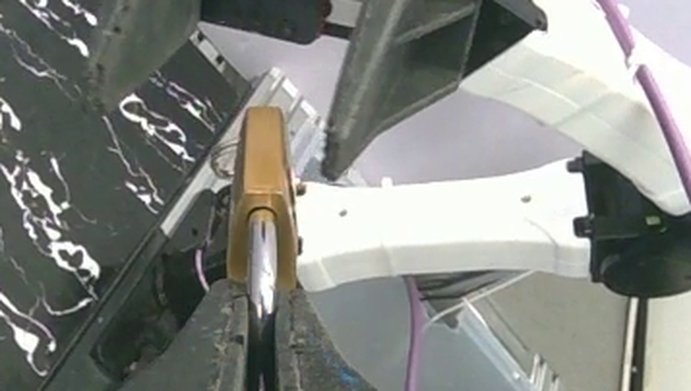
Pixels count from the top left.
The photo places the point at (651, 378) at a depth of three hundred five centimetres.
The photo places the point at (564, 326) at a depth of two hundred seventy-eight centimetres.
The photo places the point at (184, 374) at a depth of ten centimetres.
